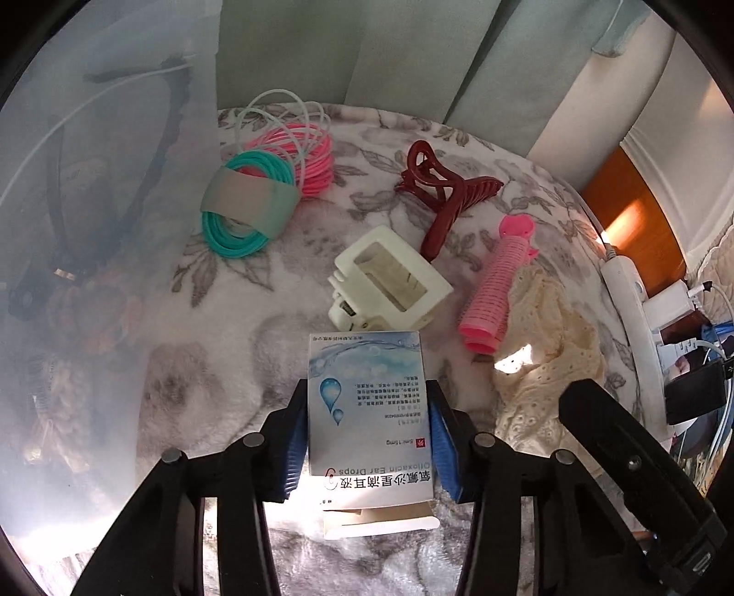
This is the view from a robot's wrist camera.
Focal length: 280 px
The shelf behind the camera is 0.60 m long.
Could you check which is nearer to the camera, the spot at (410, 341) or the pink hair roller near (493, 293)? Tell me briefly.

Closer: the spot at (410, 341)

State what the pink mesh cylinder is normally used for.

It is normally used for curling hair.

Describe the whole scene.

A black gripper holds a small medicine box over a surface covered in pale fabric with a grey leaf pattern. Around it lie bundles of coloured cord, a dark red hair clip, a cream plastic piece, a pink roller and a cream lacy cloth. A translucent container stands on the left, a curtain hangs behind, and a power strip with cables is on the right.

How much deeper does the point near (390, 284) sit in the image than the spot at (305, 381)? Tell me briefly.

Around 23 mm, I think.

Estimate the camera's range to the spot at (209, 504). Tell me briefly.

Around 91 mm.

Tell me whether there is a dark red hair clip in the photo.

Yes, there is.

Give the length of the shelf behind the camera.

The shelf behind the camera is 0.60 m long.

